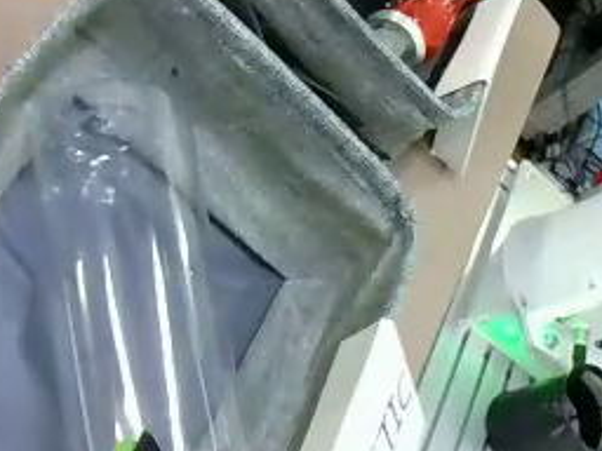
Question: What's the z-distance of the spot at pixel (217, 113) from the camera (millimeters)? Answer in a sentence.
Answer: The camera sees the spot at pixel (217, 113) at a depth of 421 mm.

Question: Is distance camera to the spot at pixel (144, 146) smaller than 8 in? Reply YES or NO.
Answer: NO.

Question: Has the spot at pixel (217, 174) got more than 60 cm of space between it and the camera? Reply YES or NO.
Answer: NO.

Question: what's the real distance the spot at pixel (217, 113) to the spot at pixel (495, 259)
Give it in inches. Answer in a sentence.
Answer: The estimated distance from the spot at pixel (495, 259) to the spot at pixel (217, 113) is 14.4 in.

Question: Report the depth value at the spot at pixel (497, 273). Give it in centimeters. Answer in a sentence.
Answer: The range from the camera to the spot at pixel (497, 273) is 71.0 cm.

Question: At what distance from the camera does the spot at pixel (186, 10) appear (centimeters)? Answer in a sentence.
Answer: The distance from the camera to the spot at pixel (186, 10) is 38.5 cm.

